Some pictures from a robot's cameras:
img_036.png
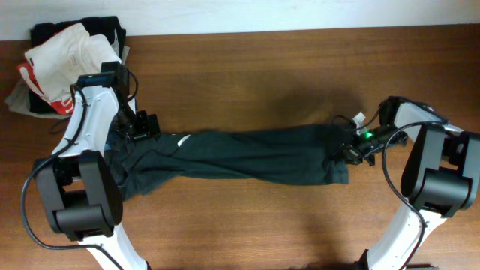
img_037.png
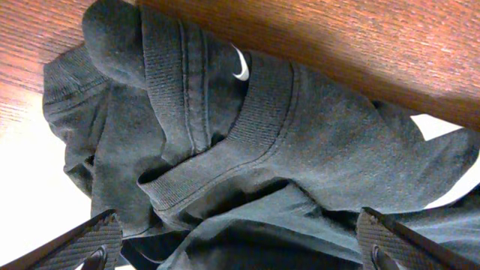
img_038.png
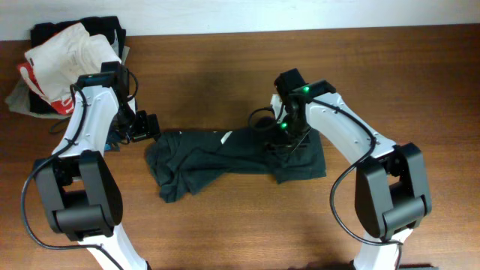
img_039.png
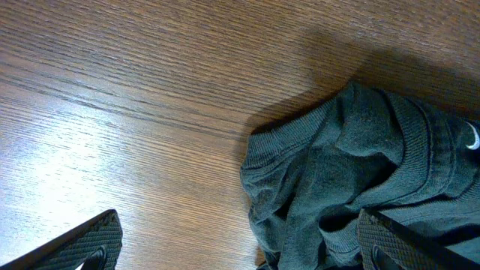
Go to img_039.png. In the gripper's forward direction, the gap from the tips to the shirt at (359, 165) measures 60 mm.
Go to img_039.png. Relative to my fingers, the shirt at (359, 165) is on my right.
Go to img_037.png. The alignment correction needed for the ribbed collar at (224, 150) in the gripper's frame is 7 mm left and 13 mm up.
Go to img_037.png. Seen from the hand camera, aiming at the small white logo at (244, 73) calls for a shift up.
